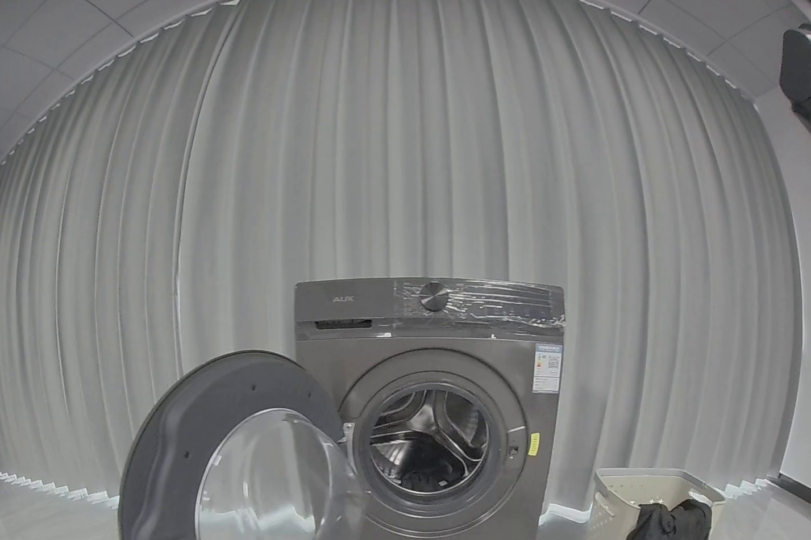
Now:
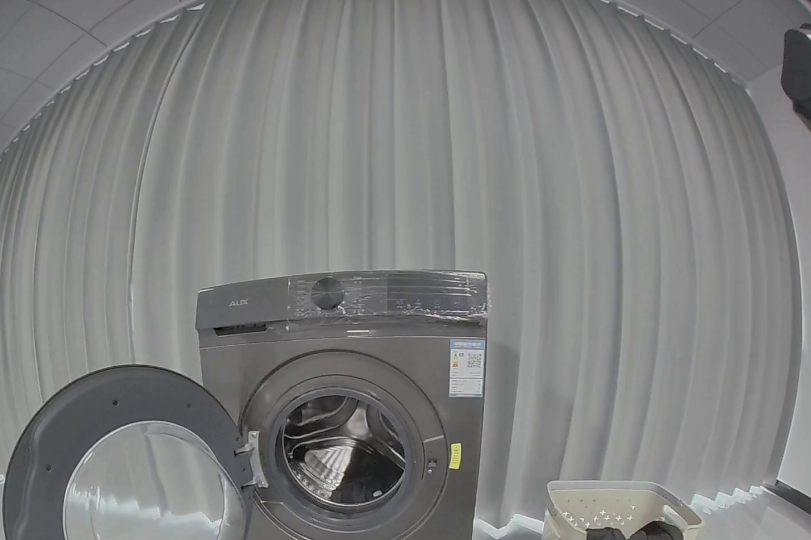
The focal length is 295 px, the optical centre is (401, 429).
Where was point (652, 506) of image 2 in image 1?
[679, 490]
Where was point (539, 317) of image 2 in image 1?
[578, 322]
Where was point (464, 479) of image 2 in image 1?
[540, 465]
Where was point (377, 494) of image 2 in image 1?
[444, 482]
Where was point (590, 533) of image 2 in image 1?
[642, 508]
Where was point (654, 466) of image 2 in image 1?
[672, 459]
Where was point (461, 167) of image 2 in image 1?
[513, 183]
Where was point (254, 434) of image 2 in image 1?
[349, 426]
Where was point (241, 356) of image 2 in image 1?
[336, 350]
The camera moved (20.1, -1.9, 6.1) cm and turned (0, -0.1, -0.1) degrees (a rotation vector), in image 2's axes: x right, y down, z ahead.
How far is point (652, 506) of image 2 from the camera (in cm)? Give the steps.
Match in image 1: (679, 490)
Lens distortion: too large to triangulate
Depth ~ 68.7 cm
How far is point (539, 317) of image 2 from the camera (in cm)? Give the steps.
Match in image 1: (578, 322)
Lens distortion: too large to triangulate
Depth ~ 92.1 cm
